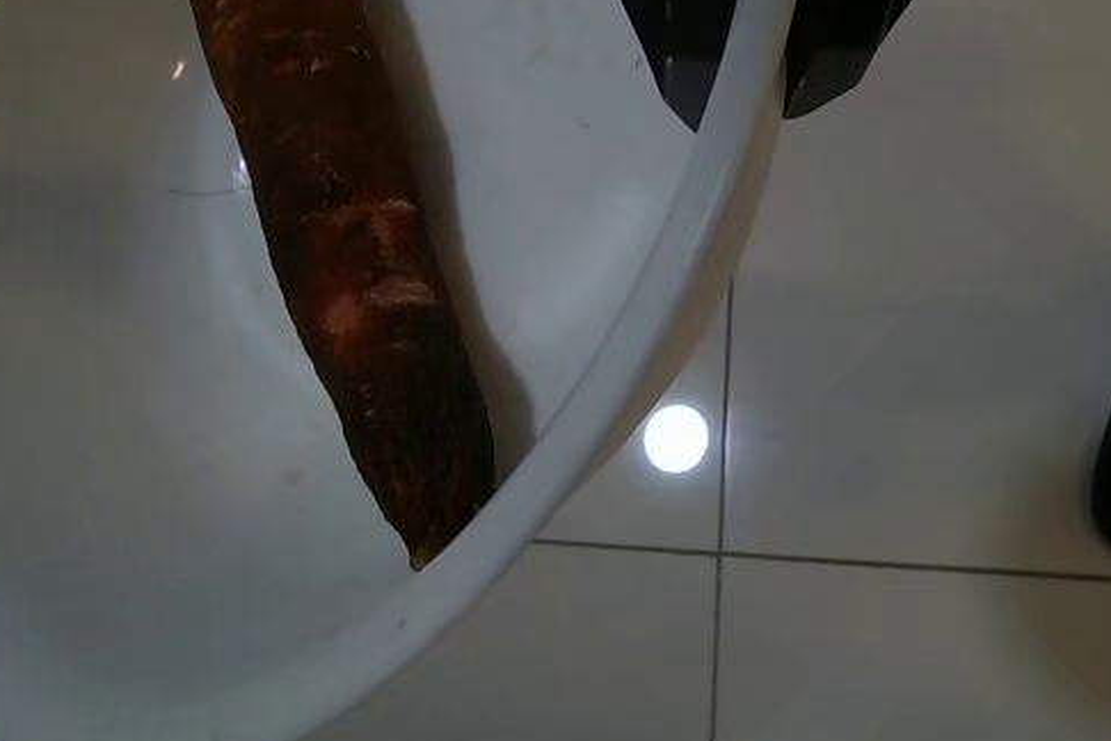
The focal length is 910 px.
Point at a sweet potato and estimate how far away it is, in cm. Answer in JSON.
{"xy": [344, 227], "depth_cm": 12.2}
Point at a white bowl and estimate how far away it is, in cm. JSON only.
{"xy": [69, 636], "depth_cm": 12.0}
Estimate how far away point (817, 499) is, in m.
0.593
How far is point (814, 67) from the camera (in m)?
0.076
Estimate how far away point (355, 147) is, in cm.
12.8
